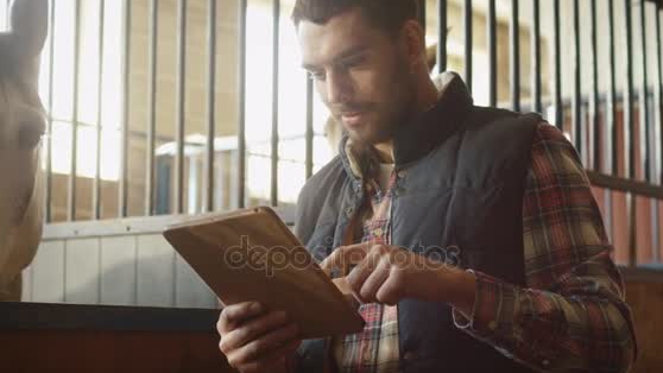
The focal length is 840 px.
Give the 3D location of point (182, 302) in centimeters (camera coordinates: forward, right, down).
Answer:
(188, -33, 26)

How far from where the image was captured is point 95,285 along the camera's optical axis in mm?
2107

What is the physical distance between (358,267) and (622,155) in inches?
167

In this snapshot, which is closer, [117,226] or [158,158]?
[117,226]

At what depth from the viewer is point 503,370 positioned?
39.8 inches

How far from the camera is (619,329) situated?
38.1 inches

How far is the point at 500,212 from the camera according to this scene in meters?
1.03

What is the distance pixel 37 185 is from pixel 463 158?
732mm

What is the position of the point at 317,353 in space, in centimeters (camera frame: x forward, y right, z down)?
(115, -2, 23)

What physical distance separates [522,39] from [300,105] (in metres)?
2.10

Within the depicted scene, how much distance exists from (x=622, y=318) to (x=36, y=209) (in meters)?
0.93

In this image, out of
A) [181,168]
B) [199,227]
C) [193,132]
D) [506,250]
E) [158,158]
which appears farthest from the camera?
[193,132]

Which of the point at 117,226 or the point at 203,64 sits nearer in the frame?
the point at 117,226

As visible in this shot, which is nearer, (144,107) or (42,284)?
(42,284)

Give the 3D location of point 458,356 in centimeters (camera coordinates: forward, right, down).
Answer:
(101, 15, 21)

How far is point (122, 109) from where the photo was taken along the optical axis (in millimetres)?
2115

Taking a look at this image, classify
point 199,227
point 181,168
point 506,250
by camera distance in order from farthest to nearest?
1. point 181,168
2. point 506,250
3. point 199,227

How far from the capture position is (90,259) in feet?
6.99

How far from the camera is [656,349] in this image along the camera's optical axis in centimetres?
209

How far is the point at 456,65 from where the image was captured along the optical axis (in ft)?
21.2

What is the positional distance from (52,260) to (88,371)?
3.91 feet

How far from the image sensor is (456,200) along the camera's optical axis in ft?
3.48

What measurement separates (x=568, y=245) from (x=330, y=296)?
30 cm
